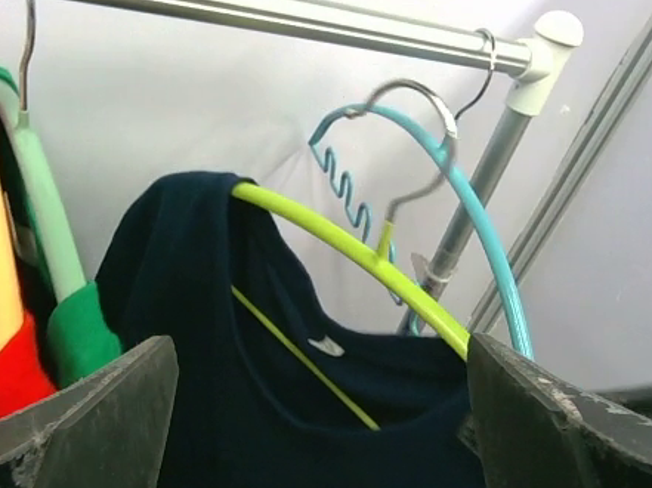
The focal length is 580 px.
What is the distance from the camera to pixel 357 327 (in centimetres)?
86.0

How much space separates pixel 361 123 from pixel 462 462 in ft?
1.423

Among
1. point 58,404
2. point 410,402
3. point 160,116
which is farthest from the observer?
point 160,116

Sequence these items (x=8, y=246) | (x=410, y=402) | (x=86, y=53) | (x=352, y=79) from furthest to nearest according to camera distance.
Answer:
(x=352, y=79)
(x=86, y=53)
(x=410, y=402)
(x=8, y=246)

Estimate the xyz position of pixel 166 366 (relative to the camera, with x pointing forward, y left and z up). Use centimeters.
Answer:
(13.8, 3.8, -2.9)

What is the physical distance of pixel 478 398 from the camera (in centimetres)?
13.3

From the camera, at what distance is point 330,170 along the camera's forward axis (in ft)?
2.095

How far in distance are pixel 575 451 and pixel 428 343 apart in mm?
194

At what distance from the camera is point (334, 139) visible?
628mm

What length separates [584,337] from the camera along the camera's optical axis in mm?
845

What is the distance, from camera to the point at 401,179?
71.0 cm

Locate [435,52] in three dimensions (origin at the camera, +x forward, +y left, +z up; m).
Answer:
(0.334, -0.062, 0.109)

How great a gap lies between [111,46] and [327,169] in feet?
0.836

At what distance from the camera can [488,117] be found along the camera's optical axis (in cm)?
72.5

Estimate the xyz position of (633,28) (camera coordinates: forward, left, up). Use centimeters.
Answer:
(74.6, -39.4, 27.6)

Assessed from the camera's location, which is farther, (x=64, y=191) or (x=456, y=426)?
(x=64, y=191)

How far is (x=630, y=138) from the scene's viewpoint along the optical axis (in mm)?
786

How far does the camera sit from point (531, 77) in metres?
0.376

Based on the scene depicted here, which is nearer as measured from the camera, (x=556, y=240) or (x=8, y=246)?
(x=8, y=246)

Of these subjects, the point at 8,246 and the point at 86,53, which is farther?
the point at 86,53

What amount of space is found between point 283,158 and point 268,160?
1.6 centimetres

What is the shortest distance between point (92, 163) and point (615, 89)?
2.201ft

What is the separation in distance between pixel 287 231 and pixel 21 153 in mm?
437
